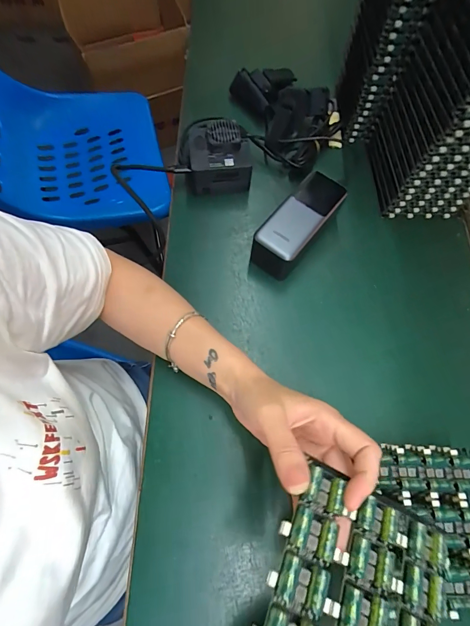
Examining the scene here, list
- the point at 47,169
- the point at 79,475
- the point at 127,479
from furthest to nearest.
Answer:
1. the point at 47,169
2. the point at 127,479
3. the point at 79,475

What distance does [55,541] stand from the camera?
0.786ft

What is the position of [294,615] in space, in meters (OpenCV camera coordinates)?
(0.032, 0.166, 0.183)

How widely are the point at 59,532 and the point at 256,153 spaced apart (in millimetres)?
462

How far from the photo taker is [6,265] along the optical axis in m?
0.23

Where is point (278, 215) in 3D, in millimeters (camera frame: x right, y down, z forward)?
(51, -114, 388)

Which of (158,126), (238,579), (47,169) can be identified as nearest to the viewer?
(238,579)

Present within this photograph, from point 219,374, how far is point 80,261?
0.17 meters

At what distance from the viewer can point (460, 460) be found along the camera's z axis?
301mm

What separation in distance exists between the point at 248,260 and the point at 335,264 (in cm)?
11.7

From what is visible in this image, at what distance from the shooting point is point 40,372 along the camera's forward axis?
28.2 cm

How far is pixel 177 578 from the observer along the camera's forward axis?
302 mm

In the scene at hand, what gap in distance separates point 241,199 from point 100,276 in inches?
9.03

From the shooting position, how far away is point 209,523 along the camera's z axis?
0.32 metres

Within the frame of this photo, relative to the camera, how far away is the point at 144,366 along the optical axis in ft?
1.92

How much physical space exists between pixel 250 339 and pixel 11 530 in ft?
0.84

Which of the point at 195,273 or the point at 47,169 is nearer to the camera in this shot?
the point at 195,273

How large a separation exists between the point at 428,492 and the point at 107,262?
14.58 inches

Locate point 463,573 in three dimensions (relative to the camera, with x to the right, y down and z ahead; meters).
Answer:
(0.185, 0.211, 0.270)

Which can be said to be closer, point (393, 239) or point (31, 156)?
point (393, 239)

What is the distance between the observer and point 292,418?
245 mm

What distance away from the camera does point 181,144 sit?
47.1 cm
